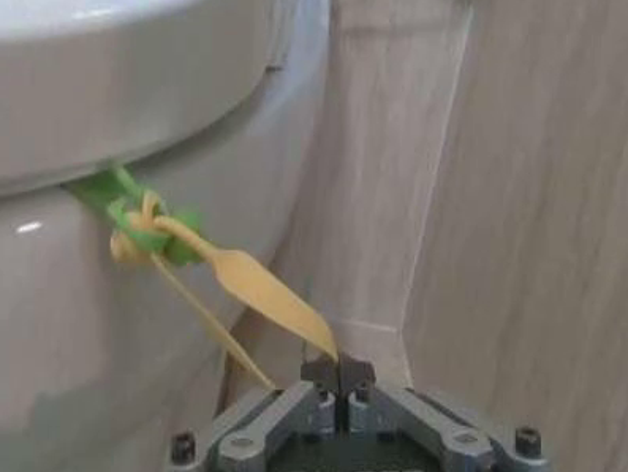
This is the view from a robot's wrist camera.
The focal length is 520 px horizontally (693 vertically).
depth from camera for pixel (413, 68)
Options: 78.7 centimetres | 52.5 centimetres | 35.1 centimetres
78.7 centimetres
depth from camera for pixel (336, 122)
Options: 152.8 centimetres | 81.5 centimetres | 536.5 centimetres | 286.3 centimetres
81.5 centimetres
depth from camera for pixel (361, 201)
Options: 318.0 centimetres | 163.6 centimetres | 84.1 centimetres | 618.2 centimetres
84.1 centimetres
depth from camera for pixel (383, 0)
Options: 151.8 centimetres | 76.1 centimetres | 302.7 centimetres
76.1 centimetres
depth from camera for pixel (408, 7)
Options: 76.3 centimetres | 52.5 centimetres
76.3 centimetres
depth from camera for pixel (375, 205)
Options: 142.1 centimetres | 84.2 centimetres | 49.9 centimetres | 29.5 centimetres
84.2 centimetres
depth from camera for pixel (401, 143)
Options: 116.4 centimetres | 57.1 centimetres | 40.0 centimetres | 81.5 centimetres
81.5 centimetres
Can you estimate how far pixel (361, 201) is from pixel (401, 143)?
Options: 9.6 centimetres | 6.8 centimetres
9.6 centimetres
